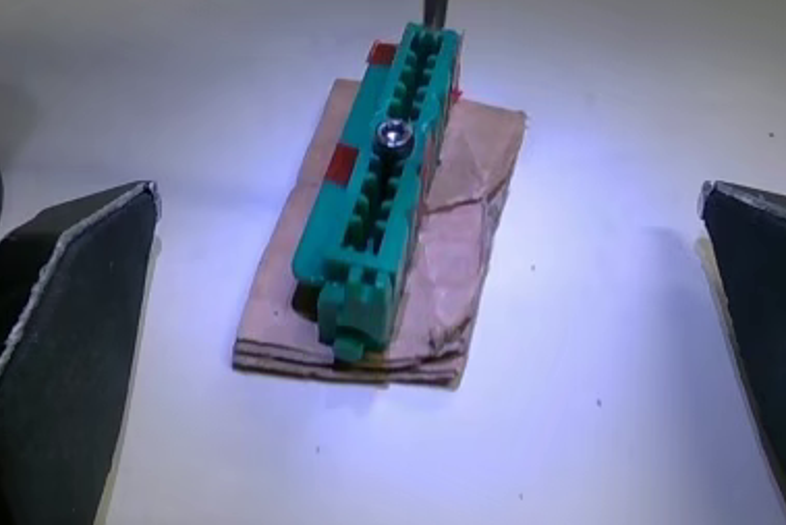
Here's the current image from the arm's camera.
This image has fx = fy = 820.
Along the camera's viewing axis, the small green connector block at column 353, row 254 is 9.0 centimetres out.
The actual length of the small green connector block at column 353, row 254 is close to 4.3 centimetres.
